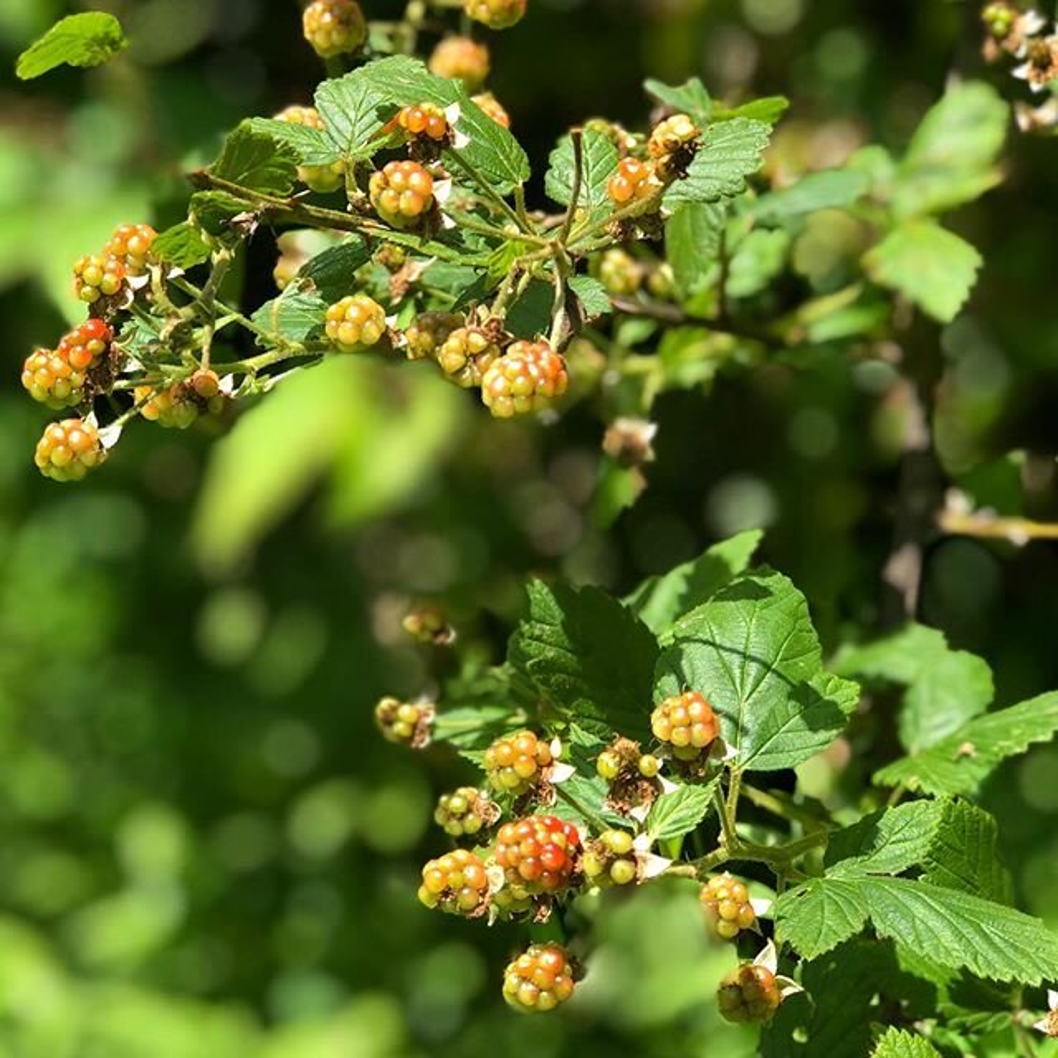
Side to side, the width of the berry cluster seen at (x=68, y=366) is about 0.01 m.
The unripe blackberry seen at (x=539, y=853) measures 0.01 m across.
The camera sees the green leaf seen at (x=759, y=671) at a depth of 0.40 m.
